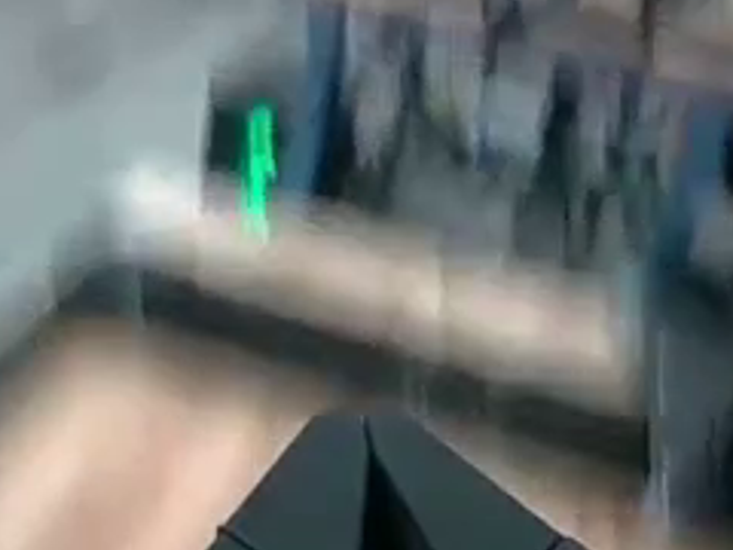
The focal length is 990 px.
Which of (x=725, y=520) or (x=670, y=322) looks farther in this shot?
(x=670, y=322)

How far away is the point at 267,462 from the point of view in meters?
0.441

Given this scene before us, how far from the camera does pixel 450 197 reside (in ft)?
7.477

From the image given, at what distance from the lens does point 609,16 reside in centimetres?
144.5

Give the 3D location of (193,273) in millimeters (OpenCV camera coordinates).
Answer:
(-96, -1, 539)

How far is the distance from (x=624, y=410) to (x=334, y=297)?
16.0 cm

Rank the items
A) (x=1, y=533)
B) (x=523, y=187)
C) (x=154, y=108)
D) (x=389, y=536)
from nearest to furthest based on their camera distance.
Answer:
(x=389, y=536), (x=1, y=533), (x=523, y=187), (x=154, y=108)

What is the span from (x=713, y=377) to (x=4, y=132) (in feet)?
7.724

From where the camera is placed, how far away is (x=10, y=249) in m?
2.072

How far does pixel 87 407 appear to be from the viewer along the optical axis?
1.468ft

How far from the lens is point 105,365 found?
18.82 inches

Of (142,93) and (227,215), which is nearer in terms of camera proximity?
(227,215)

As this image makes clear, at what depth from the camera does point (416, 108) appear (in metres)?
2.357

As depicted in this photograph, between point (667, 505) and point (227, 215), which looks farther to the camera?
point (227, 215)

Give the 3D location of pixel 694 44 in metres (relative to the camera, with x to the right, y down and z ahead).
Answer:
(0.443, -0.313, 1.390)

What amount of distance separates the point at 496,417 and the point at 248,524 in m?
0.427

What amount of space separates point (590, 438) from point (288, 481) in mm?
426

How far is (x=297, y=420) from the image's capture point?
471 mm

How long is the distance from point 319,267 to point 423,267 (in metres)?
0.067

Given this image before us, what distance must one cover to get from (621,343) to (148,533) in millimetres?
293

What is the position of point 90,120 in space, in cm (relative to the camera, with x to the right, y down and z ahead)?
(-77.1, -42.7, 270.3)

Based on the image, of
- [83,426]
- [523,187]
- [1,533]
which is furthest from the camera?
[523,187]

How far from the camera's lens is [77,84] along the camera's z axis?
9.514 ft
